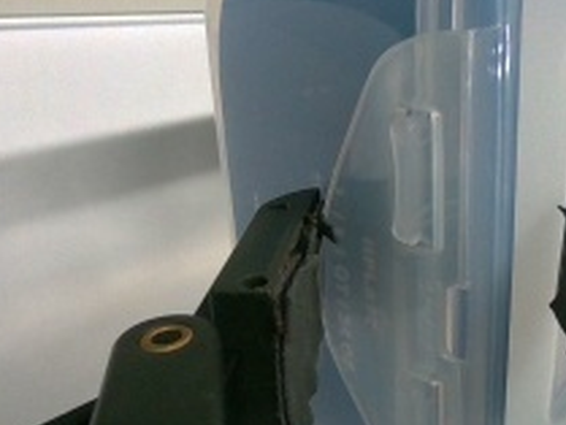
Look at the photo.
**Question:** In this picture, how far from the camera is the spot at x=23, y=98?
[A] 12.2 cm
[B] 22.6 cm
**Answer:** [B] 22.6 cm

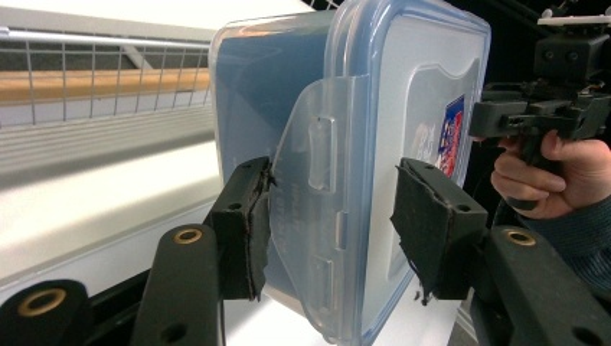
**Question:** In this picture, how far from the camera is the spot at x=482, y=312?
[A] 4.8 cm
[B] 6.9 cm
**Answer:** [B] 6.9 cm

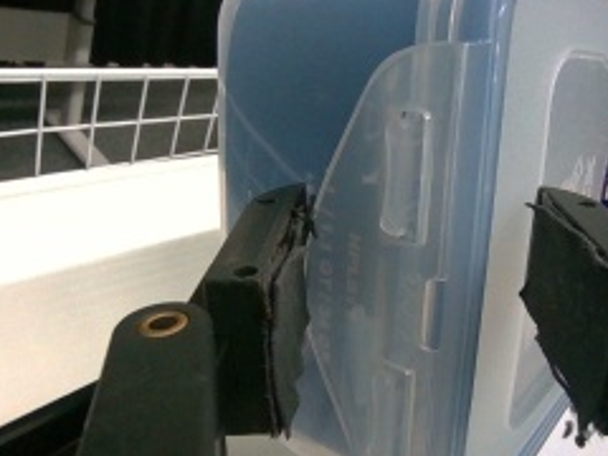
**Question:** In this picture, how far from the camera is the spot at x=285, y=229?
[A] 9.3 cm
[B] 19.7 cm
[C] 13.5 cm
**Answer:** [A] 9.3 cm

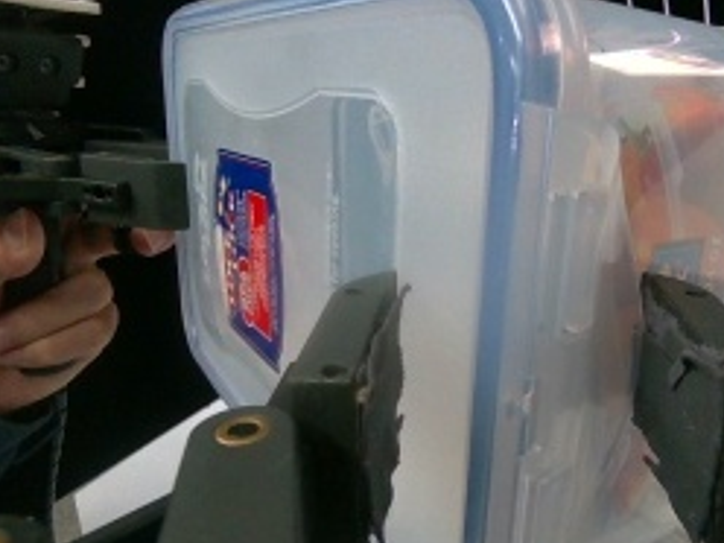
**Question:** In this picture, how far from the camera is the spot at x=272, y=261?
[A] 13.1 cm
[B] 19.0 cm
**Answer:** [B] 19.0 cm

